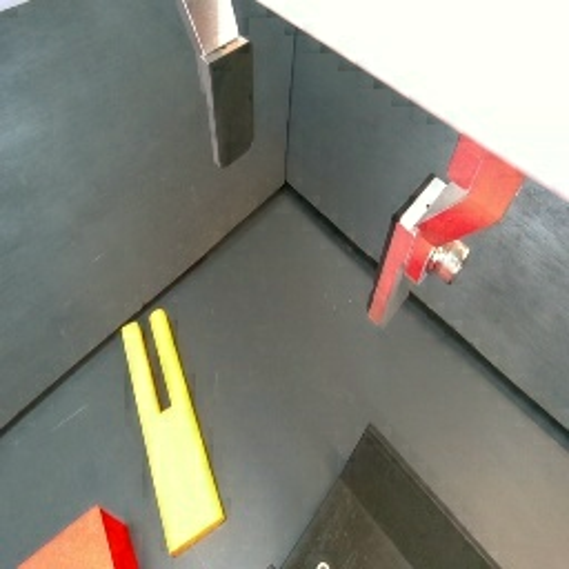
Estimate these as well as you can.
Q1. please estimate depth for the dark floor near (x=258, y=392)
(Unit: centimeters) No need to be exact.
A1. Approx. 30 cm

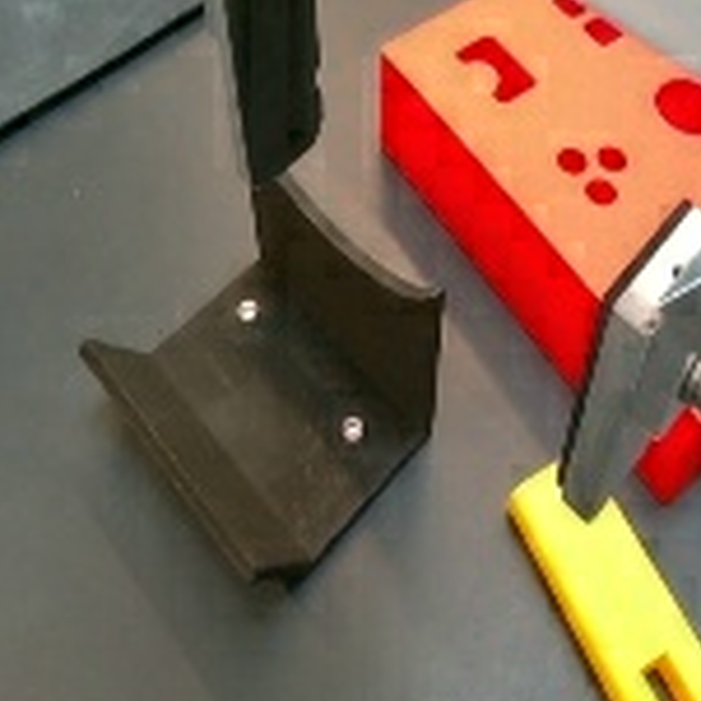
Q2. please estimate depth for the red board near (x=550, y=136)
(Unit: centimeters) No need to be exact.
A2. Approx. 37 cm

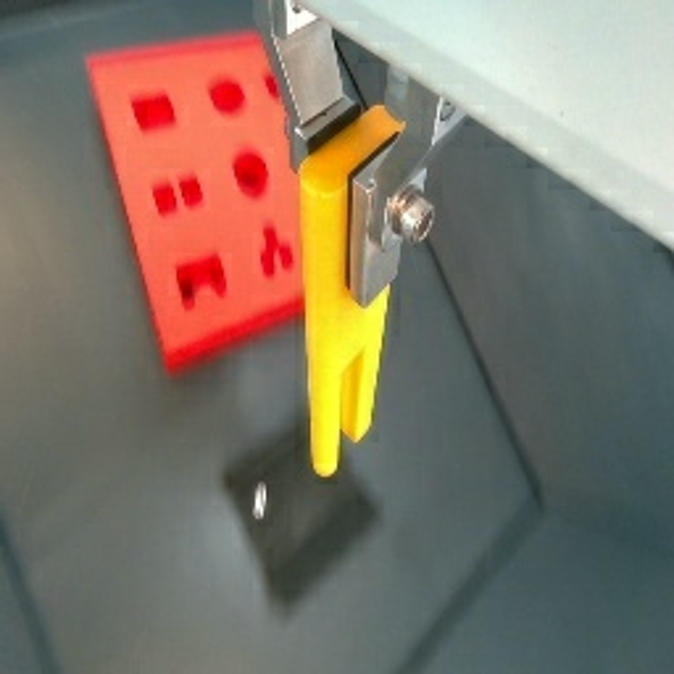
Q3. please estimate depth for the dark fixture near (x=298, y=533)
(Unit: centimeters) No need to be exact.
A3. Approx. 40 cm

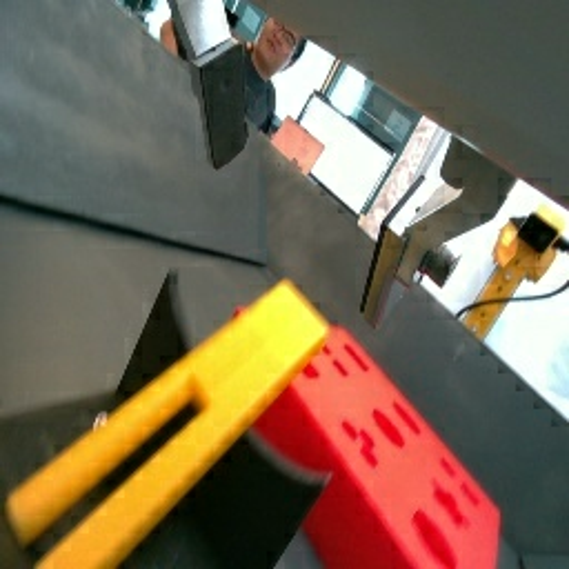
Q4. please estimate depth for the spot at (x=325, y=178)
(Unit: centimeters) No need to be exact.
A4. Approx. 254 cm

